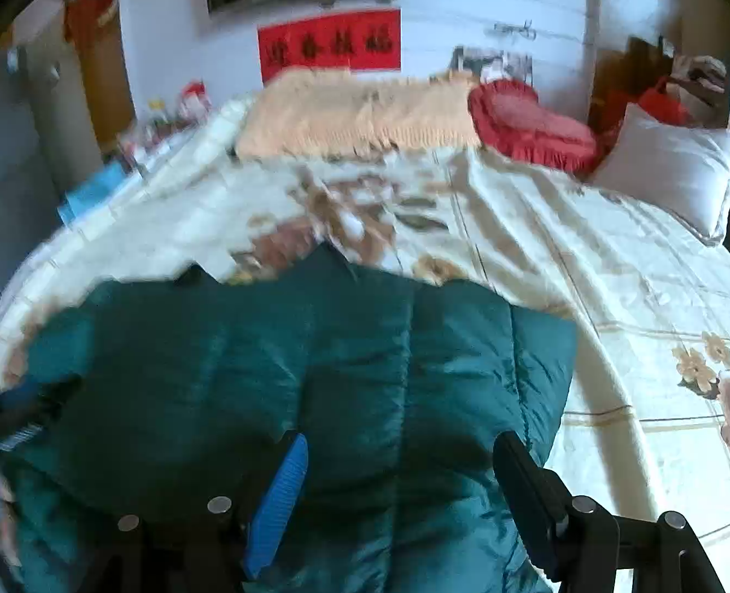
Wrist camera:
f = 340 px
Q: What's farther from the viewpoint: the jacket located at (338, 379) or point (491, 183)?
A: point (491, 183)
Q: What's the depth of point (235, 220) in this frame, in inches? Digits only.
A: 17.5
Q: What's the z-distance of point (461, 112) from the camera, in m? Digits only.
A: 0.766
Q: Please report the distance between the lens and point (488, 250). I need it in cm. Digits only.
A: 32.3
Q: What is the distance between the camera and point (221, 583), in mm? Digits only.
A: 42
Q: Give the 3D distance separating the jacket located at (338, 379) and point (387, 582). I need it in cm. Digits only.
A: 8.7
